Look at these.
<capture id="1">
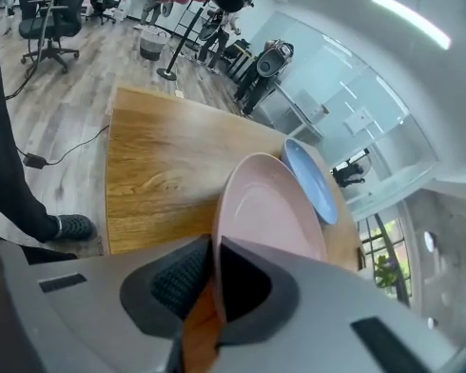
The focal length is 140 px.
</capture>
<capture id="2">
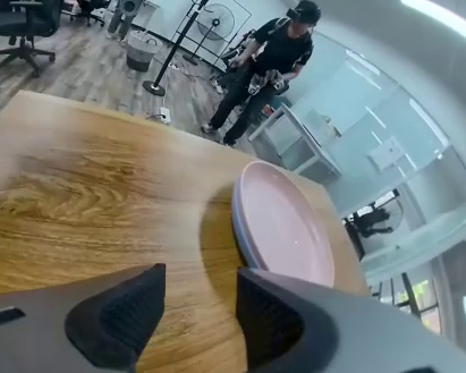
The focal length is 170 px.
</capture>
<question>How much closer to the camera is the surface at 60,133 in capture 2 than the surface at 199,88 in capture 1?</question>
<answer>166.0 centimeters</answer>
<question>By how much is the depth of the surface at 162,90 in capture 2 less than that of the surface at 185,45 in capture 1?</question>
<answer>66.2 centimeters</answer>
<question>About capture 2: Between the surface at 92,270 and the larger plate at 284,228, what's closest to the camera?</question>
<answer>the surface at 92,270</answer>
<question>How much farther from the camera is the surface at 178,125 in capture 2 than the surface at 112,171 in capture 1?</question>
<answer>150.2 centimeters</answer>
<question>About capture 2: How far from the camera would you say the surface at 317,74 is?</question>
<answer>about 279.7 centimeters</answer>
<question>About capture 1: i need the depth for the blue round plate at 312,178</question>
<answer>about 43.6 centimeters</answer>
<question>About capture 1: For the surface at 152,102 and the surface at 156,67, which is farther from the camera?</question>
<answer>the surface at 156,67</answer>
